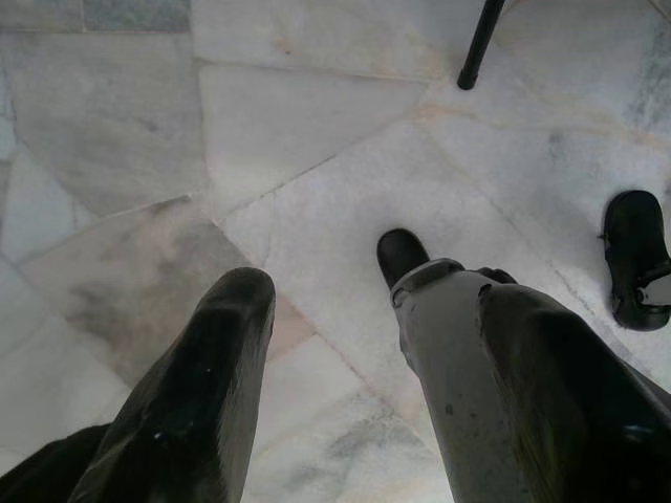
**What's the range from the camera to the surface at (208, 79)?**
63.0 cm

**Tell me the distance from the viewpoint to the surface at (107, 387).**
70.9 cm

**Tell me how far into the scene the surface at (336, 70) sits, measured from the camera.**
61.6 cm

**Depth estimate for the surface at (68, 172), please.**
66.5 cm

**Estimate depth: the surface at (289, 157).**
63.6 cm

